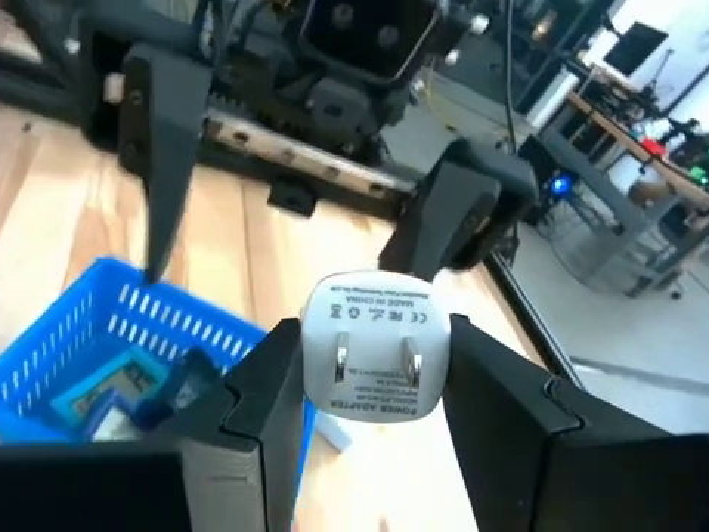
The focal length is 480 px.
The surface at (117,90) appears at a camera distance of 0.178m.
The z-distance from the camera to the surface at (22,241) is 0.327m.
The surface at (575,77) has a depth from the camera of 3.946m.
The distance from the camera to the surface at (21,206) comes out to 0.348m.
